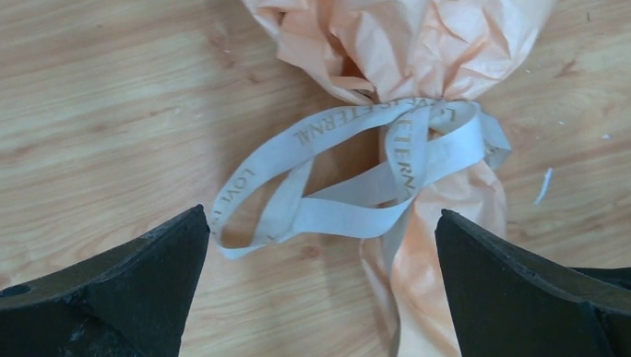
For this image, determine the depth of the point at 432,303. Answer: I'd say 26.6 cm.
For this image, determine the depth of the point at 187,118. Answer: I'd say 29.3 cm.
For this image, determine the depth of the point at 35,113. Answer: I'd say 28.0 cm.
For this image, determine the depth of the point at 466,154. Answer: I'd say 23.3 cm.
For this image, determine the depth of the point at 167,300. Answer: I'd say 11.2 cm.
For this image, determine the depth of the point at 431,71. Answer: I'd say 24.4 cm.
